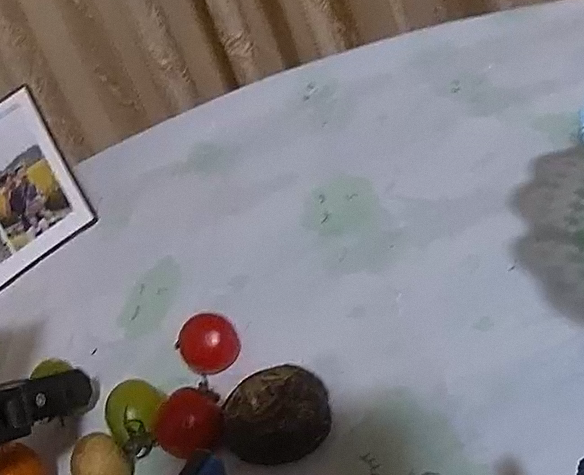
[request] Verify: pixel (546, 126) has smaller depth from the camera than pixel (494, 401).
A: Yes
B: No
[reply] B
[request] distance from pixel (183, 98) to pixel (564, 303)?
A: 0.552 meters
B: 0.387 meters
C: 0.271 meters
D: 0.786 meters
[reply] D
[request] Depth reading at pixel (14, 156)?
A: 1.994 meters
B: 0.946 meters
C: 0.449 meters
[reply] C
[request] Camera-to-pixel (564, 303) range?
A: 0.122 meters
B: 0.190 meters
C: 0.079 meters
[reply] B
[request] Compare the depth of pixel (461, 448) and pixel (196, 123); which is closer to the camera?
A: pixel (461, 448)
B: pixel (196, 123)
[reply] A
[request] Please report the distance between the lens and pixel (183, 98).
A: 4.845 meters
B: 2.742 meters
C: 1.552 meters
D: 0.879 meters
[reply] D
